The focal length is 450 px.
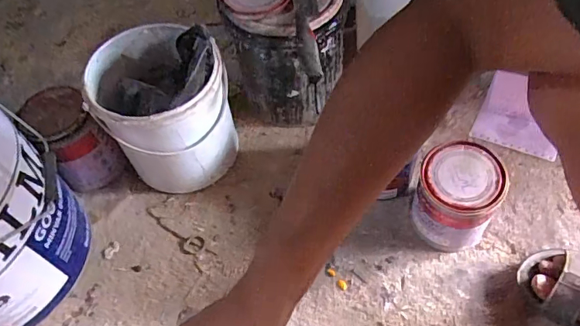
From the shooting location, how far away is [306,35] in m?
0.595

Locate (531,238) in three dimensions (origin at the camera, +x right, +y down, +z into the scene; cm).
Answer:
(35.1, 11.0, 63.0)

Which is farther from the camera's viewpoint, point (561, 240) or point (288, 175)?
point (288, 175)

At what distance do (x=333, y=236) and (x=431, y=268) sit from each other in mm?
355

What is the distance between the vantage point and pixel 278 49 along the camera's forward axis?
2.112ft

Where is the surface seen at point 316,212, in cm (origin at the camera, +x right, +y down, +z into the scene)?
(1.9, 3.5, 31.8)

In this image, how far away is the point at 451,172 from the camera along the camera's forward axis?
22.31 inches

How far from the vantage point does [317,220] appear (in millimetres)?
320

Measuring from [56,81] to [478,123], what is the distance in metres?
0.796

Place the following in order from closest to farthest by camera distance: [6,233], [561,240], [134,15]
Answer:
1. [6,233]
2. [561,240]
3. [134,15]

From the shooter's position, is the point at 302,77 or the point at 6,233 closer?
the point at 6,233

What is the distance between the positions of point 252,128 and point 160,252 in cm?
25.6

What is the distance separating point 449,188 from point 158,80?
0.473 m

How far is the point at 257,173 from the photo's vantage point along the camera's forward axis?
75.3 centimetres

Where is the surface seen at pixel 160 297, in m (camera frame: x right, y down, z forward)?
(-0.180, 0.190, 0.657)

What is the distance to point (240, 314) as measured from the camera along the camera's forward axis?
303 millimetres

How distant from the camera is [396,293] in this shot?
0.616 metres

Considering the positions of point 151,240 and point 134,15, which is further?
point 134,15

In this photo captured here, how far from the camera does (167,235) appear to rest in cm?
70.9

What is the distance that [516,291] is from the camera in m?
0.592

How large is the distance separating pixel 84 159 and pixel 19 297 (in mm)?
209

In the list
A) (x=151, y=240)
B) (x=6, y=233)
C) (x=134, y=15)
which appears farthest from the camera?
(x=134, y=15)

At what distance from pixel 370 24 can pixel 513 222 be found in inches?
14.92
